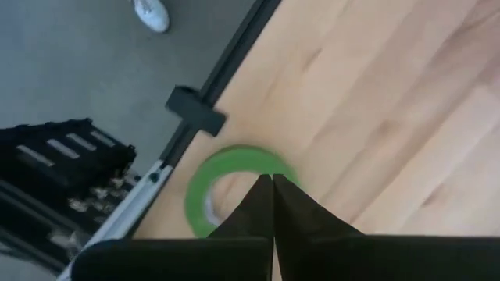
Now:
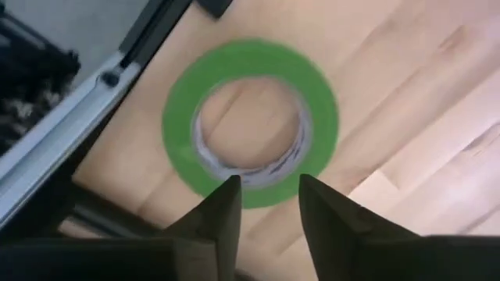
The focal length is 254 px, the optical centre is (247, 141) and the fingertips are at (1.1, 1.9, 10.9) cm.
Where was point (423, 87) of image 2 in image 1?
[368, 163]
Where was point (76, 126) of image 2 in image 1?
[136, 209]
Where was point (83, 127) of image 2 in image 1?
[139, 208]
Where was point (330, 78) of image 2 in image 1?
[295, 165]
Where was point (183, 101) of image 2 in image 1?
[196, 190]
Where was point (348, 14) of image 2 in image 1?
[298, 123]
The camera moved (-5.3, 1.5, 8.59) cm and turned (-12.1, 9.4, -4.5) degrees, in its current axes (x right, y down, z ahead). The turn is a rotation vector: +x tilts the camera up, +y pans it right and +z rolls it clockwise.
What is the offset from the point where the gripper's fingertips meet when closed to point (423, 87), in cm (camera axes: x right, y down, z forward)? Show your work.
Same point in image 1: (368, 163)
Lens distortion: small
With the camera's turn undone = (368, 163) rotated by (12.1, -9.4, 4.5) degrees = (320, 117)
Shift in x = 320 - 423 = -103 px
Pixels from centre = 320 - 247 = 73 px
Depth = (focal length · move right - pixels from centre · move ahead) / shift = (254 · (-5.3) - 73 · 8.59) / (-103) = (-1346.2 - 627.07) / (-103) = -1973.27 / (-103) = 19.2 cm
Right of the camera ≈ 13.5 cm
Down from the camera ≈ -4.2 cm
From the fingertips = (right, down, depth) - fingertips = (13.5, -4.2, 19.2) - (1.1, 1.9, 10.9) = (12.4, -6.1, 8.3) cm
Would closing now pinch that exact spot? no
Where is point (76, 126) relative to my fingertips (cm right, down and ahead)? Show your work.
Same point in image 1: (136, 209)
Lens distortion: small, but the shift is too small to rely on once the turn is undone
Estimated depth ≈ 14.9 cm
Right of the camera = (x - centre x) · depth / focal length = (76 - 247) · 14.9 / 254 = -10.0 cm
Down from the camera = (y - centre y) · depth / focal length = (126 - 141) · 14.9 / 254 = -0.9 cm
From the fingertips = (right, down, depth) - fingertips = (-10.0, -0.9, 14.9) - (1.1, 1.9, 10.9) = (-11.1, -2.8, 4.0) cm
Would closing now pinch that exact spot? no
